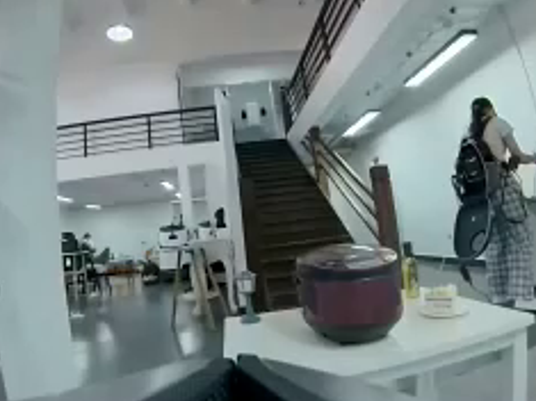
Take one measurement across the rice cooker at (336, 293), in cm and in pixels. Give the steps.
True size ≈ 25.4 cm
Opposite edges: (299, 293), (400, 293)
Size in pixels = 400 - 299 = 101 px
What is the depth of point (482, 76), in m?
3.152
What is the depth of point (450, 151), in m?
3.907
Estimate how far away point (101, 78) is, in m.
7.716
